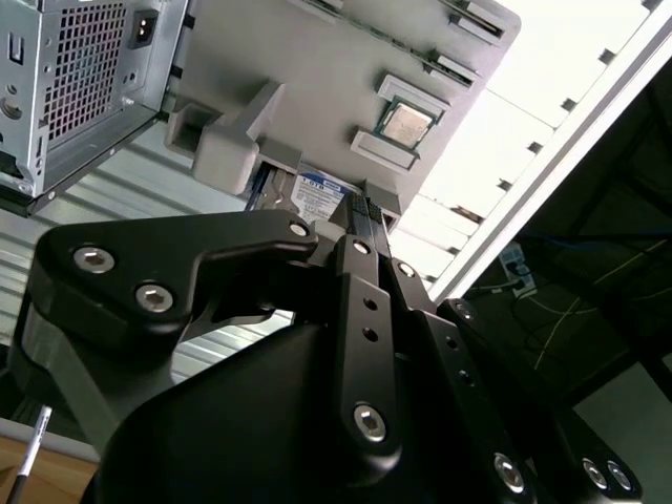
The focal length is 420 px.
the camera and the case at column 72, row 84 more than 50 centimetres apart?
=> nope
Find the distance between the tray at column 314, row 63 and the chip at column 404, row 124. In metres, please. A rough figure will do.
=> 0.08 metres
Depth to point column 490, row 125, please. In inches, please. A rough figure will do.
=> 14 inches
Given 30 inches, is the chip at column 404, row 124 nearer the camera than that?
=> yep
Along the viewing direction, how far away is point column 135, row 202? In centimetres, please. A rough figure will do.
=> 40 centimetres
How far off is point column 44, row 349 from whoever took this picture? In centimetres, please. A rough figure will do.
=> 7 centimetres
